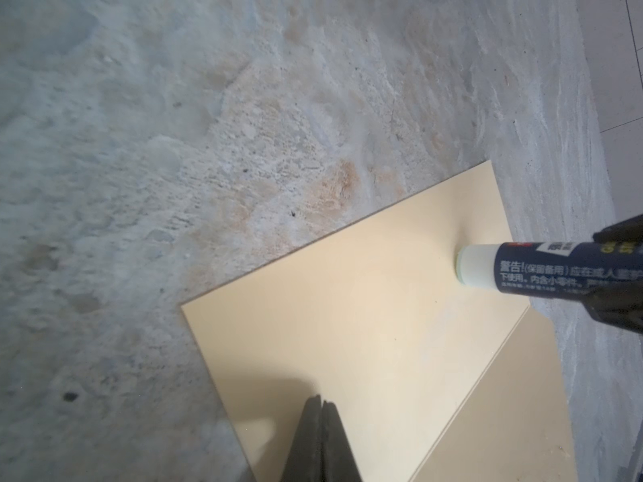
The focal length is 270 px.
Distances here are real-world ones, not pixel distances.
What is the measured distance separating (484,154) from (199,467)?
0.772ft

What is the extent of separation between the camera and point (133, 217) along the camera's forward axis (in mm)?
75

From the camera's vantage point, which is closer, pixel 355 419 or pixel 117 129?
pixel 117 129

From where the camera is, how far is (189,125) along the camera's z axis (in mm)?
87

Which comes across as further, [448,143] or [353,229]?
[448,143]

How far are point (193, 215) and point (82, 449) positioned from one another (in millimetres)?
62

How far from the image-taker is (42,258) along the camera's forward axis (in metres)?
0.063

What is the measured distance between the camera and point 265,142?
102 millimetres

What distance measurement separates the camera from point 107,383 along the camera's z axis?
0.066m

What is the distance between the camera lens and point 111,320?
0.224ft

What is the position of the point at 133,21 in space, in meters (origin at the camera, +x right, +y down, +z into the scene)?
(-0.056, -0.061, 0.083)

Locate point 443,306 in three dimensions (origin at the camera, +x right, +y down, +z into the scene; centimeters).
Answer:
(6.7, 3.4, 14.9)

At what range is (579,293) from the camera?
0.113 meters

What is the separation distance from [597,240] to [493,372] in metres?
0.093

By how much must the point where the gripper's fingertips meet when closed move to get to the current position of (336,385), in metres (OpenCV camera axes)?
(0.009, -0.003, 0.012)

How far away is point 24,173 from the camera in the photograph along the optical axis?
64mm

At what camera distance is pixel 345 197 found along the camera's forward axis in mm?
120

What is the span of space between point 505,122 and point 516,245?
146 millimetres

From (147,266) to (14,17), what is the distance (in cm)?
6.5

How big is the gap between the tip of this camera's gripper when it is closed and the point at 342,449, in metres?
0.028

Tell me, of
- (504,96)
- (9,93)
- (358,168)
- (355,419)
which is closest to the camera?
(9,93)

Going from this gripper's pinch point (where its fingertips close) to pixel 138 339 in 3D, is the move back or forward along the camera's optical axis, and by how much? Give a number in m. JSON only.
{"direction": "back", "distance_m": 0.020}

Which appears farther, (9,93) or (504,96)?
(504,96)

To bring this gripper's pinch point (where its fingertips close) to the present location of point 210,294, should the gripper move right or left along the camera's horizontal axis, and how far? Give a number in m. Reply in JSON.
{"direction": "left", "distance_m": 0.032}

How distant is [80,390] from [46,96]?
0.070 meters

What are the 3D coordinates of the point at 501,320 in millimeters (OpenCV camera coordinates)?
(123, 51, 184)

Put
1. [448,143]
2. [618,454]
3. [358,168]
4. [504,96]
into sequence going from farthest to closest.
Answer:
1. [618,454]
2. [504,96]
3. [448,143]
4. [358,168]
